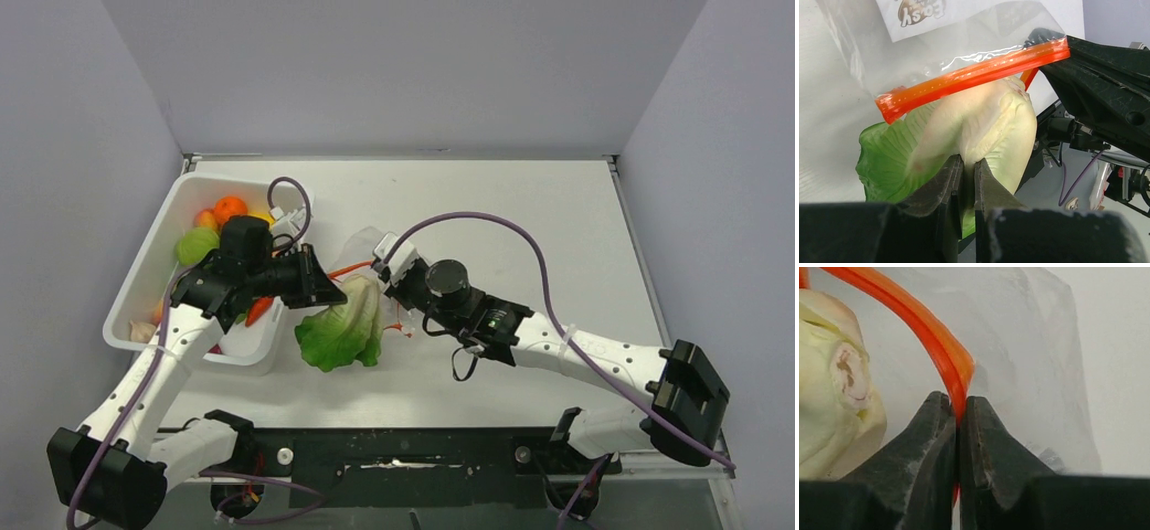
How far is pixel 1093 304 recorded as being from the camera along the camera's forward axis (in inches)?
19.02

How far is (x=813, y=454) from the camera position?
0.445 feet

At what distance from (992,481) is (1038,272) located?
16.37 inches

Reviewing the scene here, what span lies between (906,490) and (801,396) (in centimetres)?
6.7

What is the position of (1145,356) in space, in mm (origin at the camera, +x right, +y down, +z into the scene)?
(178, -44, 484)

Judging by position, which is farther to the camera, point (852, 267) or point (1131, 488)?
point (852, 267)

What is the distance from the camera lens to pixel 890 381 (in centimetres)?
38.3

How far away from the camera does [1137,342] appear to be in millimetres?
486

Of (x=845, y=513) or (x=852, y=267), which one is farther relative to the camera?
(x=852, y=267)

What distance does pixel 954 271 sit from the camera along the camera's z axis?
431mm

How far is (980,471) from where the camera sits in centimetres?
9.3

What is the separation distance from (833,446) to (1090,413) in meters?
0.334

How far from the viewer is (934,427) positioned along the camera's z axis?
120 mm

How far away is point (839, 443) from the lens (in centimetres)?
13.8

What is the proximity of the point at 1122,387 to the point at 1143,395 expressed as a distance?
0.076 feet

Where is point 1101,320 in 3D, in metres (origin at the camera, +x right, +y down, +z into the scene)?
(0.132, -0.082, 0.480)

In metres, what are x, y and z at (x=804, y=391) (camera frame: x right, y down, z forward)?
(-0.048, -0.002, 0.131)

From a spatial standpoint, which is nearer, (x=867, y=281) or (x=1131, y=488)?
(x=1131, y=488)

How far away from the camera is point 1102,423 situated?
438mm

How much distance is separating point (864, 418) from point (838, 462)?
1.5 cm

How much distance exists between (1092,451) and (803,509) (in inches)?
16.04
